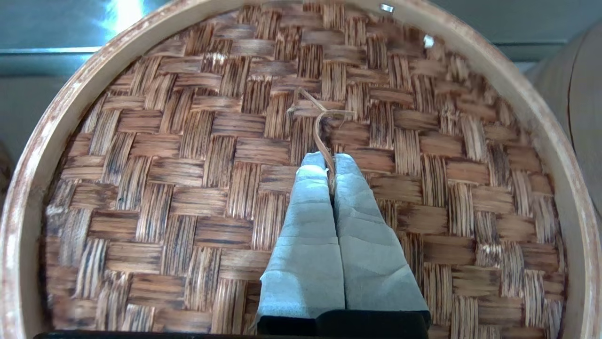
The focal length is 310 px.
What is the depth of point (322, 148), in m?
0.149
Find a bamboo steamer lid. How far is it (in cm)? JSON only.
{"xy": [160, 196], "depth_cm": 14.6}
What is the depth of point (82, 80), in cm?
15.5
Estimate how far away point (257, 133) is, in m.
0.159
